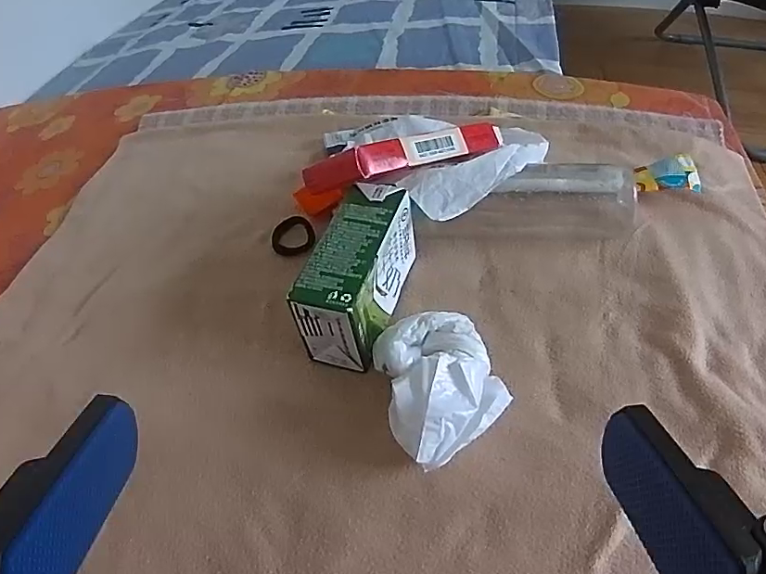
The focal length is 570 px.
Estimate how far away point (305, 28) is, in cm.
96.2
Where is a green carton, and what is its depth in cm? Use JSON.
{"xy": [359, 278], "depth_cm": 32.3}
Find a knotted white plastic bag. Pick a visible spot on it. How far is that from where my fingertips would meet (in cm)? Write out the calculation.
Where the fingertips would meet: at (369, 390), depth ≈ 12.9 cm
Knotted white plastic bag: at (438, 380), depth ≈ 28.1 cm
Forward = object depth - fingertip depth = 28.1 - 12.9 = 15.2 cm
Right of the fingertips ≈ 3.6 cm
Down from the fingertips ≈ 3.8 cm
Distance = √(forward² + right² + down²) = √(15.2² + 3.6² + 3.8²) = 16.1 cm
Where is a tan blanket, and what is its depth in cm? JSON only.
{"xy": [591, 380], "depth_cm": 32.1}
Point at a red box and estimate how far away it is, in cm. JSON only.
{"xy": [424, 148], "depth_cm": 39.6}
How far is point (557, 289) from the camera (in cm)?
37.8
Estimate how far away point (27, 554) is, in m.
0.065
